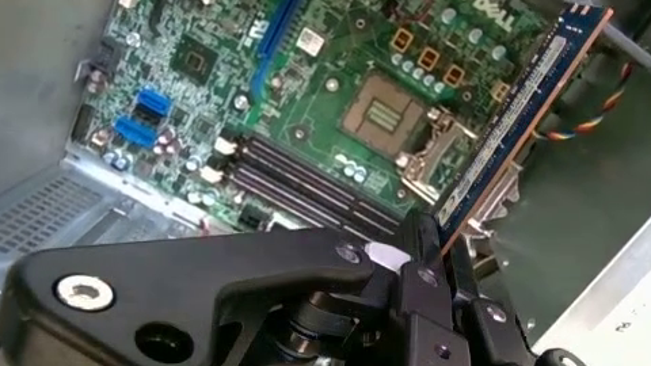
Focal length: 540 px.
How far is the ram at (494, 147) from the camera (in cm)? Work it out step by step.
Real size ~ 6.8 cm
Endpoints: (438, 229), (593, 5)
Apparent size = sqrt((593 - 438)**2 + (229 - 5)**2) = 272 px
Depth = focal length * real size / apparent size = 540 * 6.8 / 272 = 13.5 cm
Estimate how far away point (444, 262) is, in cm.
14.2
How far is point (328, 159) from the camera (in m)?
0.344
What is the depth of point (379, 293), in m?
0.114
